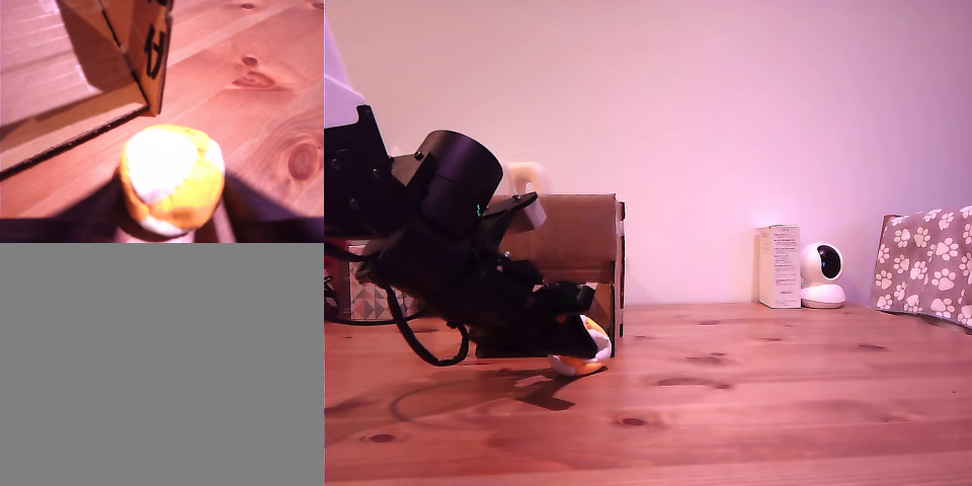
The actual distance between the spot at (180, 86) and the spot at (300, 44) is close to 15.3 centimetres.
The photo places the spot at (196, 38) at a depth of 23.4 centimetres.
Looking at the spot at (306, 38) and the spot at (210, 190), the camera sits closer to the spot at (210, 190).
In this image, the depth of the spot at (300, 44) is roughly 24.5 centimetres.
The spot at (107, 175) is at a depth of 13.9 centimetres.
